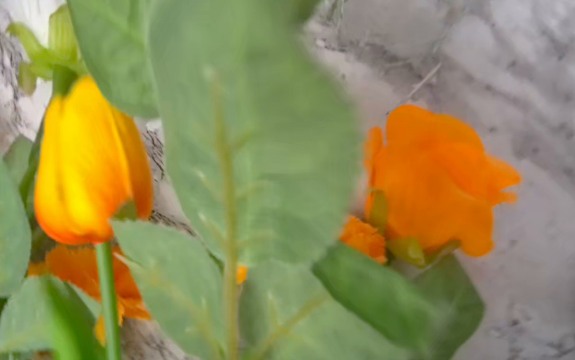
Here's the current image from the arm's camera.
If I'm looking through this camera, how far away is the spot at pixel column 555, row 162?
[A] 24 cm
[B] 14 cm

A

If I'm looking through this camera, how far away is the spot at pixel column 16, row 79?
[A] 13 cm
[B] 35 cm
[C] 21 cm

C

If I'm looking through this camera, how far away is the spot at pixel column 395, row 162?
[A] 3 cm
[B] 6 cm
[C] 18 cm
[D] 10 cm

C

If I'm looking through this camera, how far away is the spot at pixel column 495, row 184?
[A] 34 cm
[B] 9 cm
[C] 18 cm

C

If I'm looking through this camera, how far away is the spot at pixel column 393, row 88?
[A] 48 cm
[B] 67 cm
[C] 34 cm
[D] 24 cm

D

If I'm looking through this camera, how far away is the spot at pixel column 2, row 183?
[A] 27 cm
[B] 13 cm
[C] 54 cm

B

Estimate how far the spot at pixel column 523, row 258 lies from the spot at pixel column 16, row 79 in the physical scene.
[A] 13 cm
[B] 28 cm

B

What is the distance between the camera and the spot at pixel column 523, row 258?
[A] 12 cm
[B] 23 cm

B

